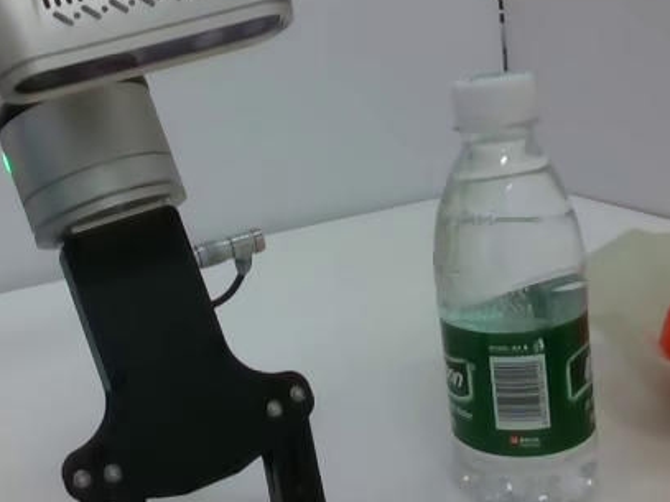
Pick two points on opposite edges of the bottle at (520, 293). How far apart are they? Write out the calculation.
Actual size ≈ 5.8 cm
Edge pixels: (437, 299), (586, 289)
Apparent size = √((586 − 437)² + (299 − 289)²) = 149 px
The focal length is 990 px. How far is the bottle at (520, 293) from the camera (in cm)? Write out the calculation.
Depth = focal length × actual size ÷ apparent size = 990 × 5.8 ÷ 149 = 38.5 cm
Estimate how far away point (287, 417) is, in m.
0.328
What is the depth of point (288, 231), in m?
0.944
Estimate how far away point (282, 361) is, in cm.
61.9
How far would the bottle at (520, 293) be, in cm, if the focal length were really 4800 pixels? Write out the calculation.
Depth = focal length × actual size ÷ apparent size = 4800 × 5.8 ÷ 149 = 186.8 cm
